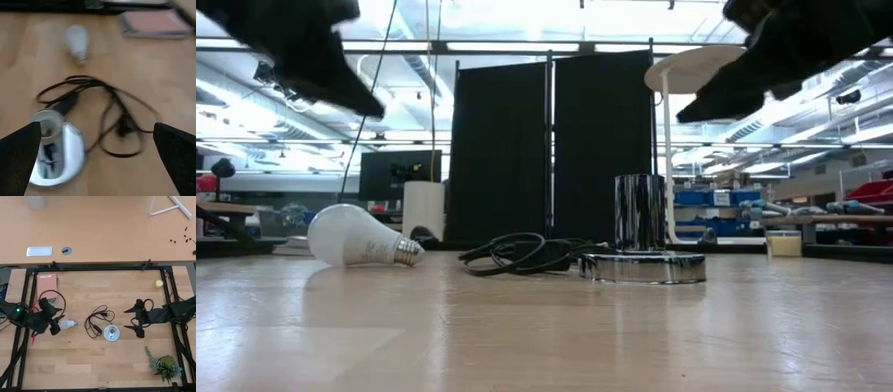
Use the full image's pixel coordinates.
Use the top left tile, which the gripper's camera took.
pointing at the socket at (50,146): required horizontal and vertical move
4.3 cm left and 6.4 cm down in the tool frame.
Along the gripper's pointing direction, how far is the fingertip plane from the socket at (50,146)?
Roughly 7.1 cm ahead of the tips.
